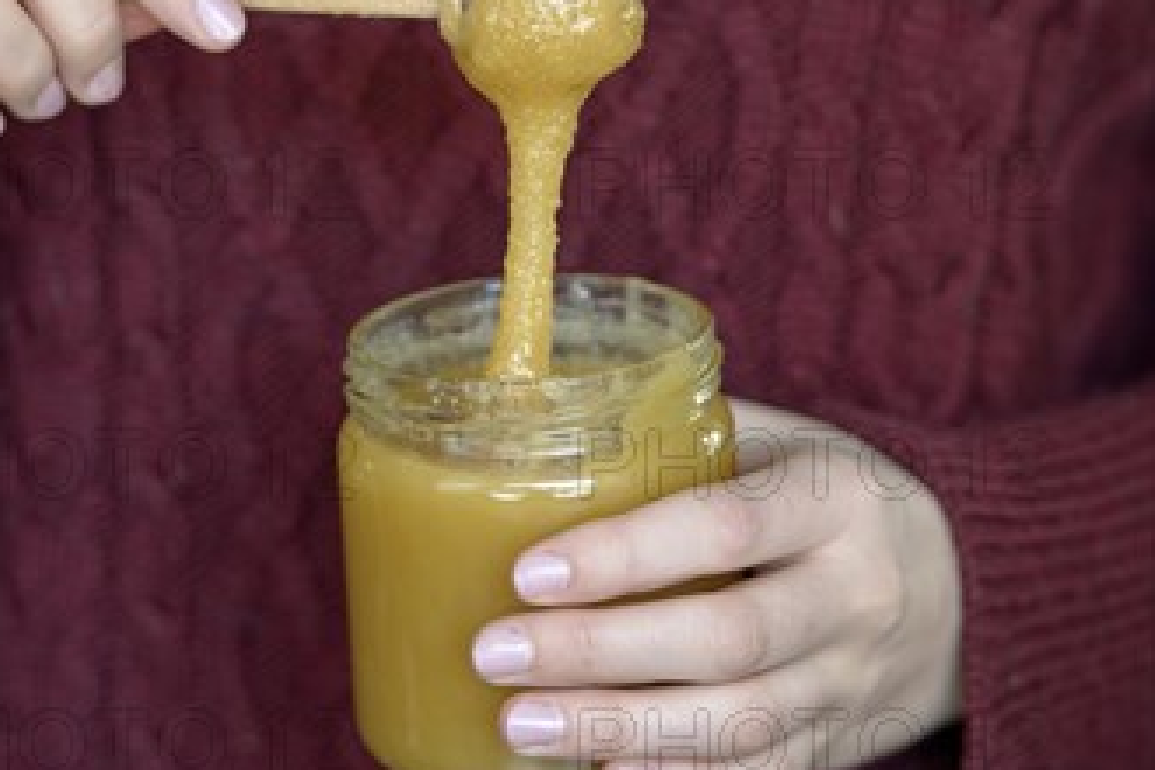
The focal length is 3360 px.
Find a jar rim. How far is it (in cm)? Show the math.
Pixel: (544, 393)
Edge pixels: (348, 365), (715, 330)
Size in pixels = sqrt((715 - 348)^2 + (365 - 330)^2) = 369 px
Real size ≈ 7.8 cm
Distance from the camera = focal length * real size / size in pixels = 3360 * 7.8 / 369 = 71.0 cm
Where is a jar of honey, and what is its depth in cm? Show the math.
Pixel: (498, 491)
Edge pixels: (372, 754), (607, 278)
Size in pixels = sqrt((607 - 372)^2 + (754 - 278)^2) = 531 px
Real size ≈ 11.1 cm
Distance from the camera = focal length * real size / size in pixels = 3360 * 11.1 / 531 = 70.2 cm
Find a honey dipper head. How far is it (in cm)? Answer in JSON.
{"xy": [540, 8], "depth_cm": 68.4}
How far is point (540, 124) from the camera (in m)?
0.705
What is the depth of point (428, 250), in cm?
78.8
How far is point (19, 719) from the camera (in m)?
0.802
